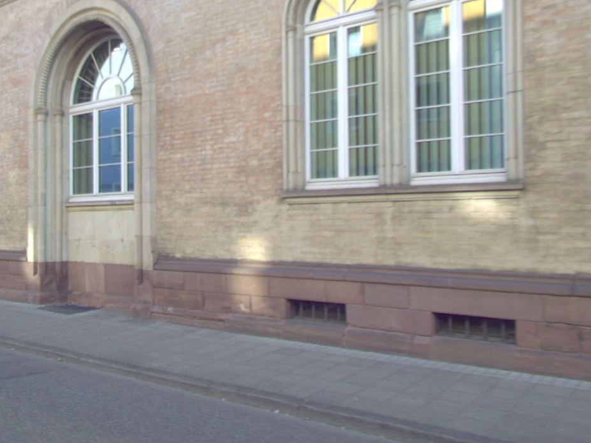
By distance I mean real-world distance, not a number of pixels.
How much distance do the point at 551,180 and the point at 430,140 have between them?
1599 millimetres

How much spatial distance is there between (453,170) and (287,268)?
7.37 feet

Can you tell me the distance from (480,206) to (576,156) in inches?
37.7

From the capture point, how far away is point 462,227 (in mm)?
6802

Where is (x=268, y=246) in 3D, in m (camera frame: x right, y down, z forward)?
(-0.36, 0.32, 8.16)

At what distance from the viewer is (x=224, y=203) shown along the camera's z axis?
336 inches

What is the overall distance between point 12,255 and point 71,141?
237 centimetres

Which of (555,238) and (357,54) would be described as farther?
(357,54)

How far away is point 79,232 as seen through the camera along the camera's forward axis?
35.9 ft

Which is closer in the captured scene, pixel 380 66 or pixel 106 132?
pixel 380 66

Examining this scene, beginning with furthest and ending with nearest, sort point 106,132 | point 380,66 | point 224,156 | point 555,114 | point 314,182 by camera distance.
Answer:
point 106,132 → point 224,156 → point 314,182 → point 380,66 → point 555,114

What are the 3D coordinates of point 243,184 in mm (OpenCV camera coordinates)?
(-691, -481, 8379)

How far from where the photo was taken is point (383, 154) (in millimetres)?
7280

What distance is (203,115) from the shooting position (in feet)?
28.6

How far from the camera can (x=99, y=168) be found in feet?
35.2

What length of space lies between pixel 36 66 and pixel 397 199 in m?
7.25

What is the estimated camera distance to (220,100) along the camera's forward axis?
8539mm

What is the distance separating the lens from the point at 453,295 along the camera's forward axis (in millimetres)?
6787

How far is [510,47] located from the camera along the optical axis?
719 cm

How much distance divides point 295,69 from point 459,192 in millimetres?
2538

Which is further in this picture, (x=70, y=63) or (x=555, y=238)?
(x=70, y=63)

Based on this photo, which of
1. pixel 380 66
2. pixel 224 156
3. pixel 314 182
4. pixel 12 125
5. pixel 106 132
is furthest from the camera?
pixel 12 125

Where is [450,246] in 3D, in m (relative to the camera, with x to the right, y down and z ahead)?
(1.59, 0.25, 6.89)
